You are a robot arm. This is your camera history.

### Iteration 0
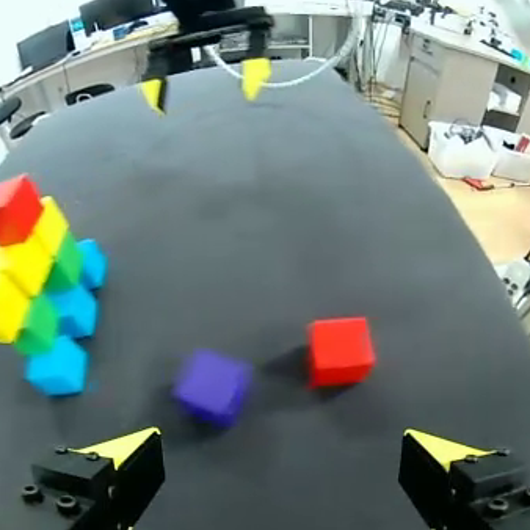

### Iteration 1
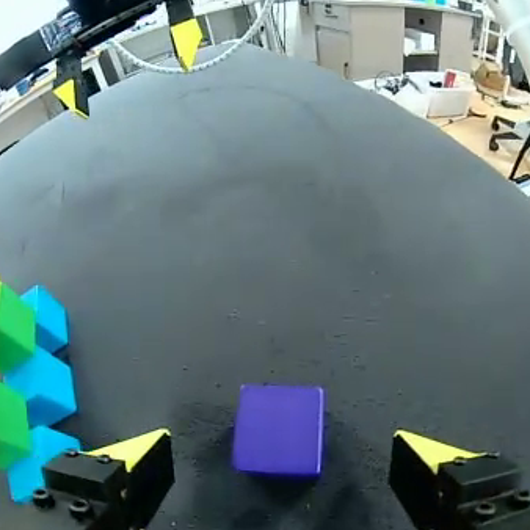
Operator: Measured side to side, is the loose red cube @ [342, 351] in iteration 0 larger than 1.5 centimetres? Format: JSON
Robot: {"answer": true}
